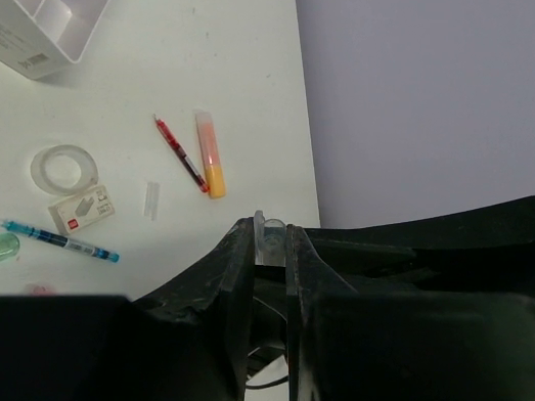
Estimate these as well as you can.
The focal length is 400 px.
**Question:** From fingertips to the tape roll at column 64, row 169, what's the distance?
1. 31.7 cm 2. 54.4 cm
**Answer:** 1

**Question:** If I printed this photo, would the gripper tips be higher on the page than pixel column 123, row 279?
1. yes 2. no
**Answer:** 1

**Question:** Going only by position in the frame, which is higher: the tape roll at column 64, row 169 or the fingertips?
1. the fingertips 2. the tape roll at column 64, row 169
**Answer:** 2

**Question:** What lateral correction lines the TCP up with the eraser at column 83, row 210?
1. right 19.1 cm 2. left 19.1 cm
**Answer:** 2

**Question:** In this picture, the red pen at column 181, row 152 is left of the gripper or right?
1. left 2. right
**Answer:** 1

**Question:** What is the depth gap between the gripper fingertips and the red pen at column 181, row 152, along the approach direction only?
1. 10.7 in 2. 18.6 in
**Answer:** 1

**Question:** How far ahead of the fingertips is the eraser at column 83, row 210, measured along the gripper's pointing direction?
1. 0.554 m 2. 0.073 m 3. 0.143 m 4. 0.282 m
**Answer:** 3

